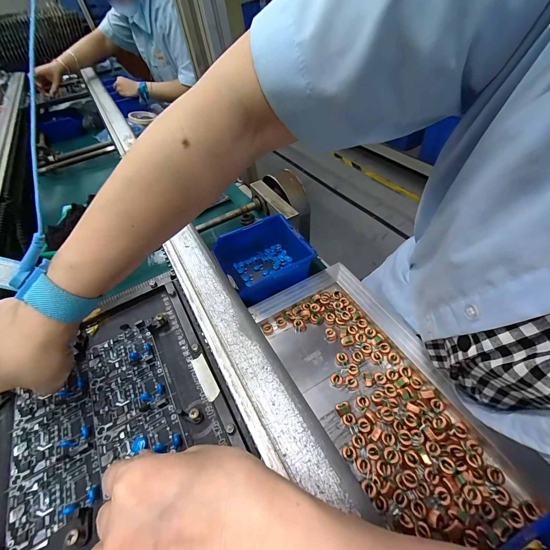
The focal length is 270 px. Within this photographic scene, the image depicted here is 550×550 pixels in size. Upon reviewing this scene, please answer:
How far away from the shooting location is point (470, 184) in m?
0.180

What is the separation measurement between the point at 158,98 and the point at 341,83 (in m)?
1.082

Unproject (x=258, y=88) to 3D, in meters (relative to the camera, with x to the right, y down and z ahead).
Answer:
(-0.010, -0.114, 0.168)

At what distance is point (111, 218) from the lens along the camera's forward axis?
16.9 centimetres

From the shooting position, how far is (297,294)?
406 mm

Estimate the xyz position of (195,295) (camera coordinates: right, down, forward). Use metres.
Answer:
(-0.089, 0.023, 0.304)

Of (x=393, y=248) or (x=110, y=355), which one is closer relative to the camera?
(x=110, y=355)

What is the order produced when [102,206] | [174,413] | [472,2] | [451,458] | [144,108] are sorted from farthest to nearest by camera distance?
[144,108] > [451,458] > [174,413] > [102,206] > [472,2]

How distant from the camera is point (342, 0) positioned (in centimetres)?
13.7

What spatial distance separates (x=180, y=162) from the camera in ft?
0.557

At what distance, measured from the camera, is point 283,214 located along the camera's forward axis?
18.53 inches

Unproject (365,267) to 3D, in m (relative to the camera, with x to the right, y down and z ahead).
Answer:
(0.433, -0.038, 1.316)

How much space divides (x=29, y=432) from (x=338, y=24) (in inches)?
14.51

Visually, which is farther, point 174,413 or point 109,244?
point 174,413

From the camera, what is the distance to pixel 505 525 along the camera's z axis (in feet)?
0.774

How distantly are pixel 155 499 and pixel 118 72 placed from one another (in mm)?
1889

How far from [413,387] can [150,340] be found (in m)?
0.297

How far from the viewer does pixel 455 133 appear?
0.197 meters

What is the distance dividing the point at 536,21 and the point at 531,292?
13.4 centimetres

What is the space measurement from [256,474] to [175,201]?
0.552 feet

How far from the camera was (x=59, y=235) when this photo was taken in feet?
1.579

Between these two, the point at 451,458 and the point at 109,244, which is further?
the point at 451,458

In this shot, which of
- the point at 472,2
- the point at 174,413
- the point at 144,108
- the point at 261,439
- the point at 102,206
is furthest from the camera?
the point at 144,108
